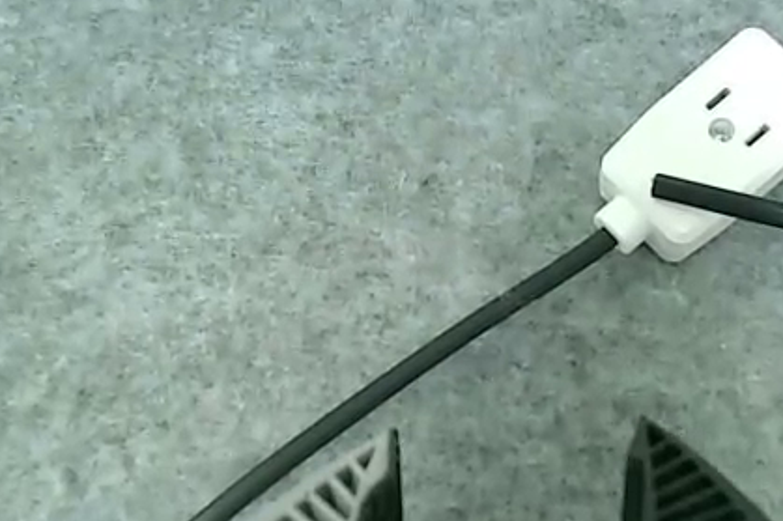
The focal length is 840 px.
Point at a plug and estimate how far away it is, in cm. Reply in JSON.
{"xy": [748, 116], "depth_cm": 18.5}
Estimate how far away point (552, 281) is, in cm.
19.0
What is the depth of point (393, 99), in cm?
20.7
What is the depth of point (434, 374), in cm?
18.4
